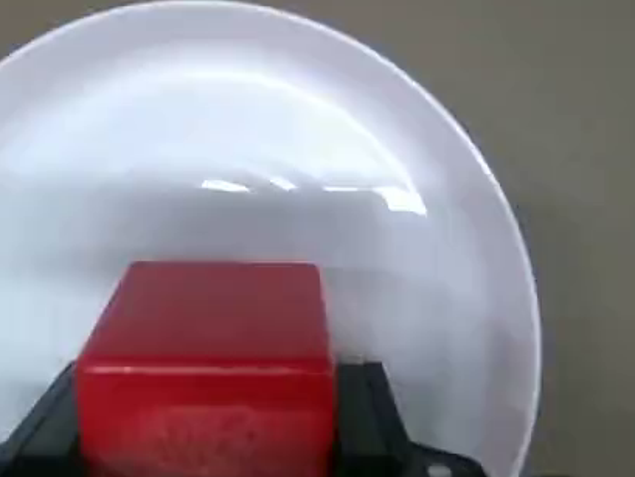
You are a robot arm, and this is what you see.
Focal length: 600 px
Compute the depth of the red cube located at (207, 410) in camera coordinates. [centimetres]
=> 11.2
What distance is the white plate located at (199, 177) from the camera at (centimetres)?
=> 17.2
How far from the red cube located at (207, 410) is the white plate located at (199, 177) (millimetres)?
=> 79
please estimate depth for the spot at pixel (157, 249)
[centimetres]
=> 17.3
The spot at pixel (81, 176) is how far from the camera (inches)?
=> 6.8
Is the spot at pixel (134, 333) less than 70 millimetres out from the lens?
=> no
